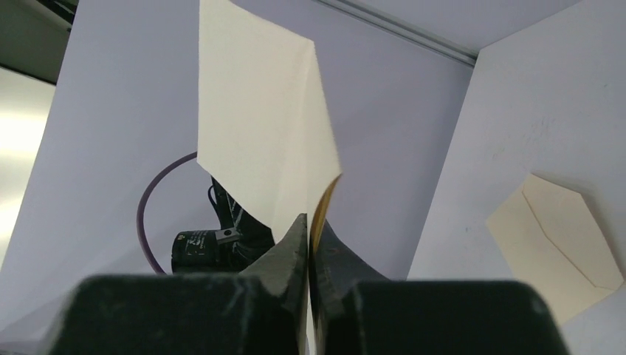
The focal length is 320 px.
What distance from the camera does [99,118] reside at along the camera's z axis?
71.9 centimetres

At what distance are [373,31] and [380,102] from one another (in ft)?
0.579

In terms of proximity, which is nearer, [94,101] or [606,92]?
[606,92]

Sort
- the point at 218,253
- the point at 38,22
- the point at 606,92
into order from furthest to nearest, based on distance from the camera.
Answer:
the point at 38,22, the point at 606,92, the point at 218,253

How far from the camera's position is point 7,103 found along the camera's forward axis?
202.5cm

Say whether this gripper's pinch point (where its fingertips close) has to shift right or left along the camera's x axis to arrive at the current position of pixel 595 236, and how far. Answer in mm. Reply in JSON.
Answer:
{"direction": "right", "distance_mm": 374}

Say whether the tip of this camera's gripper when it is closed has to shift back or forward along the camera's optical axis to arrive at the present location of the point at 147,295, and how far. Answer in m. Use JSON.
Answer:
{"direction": "back", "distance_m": 0.117}

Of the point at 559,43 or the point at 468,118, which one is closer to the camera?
the point at 559,43

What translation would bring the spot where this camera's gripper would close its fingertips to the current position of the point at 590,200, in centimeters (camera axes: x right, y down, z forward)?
(38.5, 0.9, 28.8)

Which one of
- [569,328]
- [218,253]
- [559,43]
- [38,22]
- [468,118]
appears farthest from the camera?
[38,22]

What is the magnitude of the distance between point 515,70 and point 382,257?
1.745ft

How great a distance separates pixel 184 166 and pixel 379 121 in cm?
49.3

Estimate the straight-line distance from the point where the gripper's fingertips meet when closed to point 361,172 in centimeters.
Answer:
68.5

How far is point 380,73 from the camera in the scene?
2.650ft

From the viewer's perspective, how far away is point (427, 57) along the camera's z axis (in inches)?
32.37

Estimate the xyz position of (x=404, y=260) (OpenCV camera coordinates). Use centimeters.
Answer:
(24.7, 21.7, 86.0)

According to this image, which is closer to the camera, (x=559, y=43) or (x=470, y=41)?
(x=559, y=43)

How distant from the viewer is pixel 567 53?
55.1 centimetres

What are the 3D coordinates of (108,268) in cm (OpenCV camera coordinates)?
(-48.3, 20.6, 74.5)

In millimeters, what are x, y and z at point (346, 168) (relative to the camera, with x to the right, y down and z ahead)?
(84, -29, 815)

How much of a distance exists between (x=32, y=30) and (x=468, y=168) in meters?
2.612

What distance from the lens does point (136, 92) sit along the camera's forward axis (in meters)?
0.727

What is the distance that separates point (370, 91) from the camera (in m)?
0.808

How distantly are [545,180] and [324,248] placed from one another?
1.841 ft

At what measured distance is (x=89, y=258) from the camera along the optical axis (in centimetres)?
73.7

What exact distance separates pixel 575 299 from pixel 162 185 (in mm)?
793

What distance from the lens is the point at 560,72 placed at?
0.552 meters
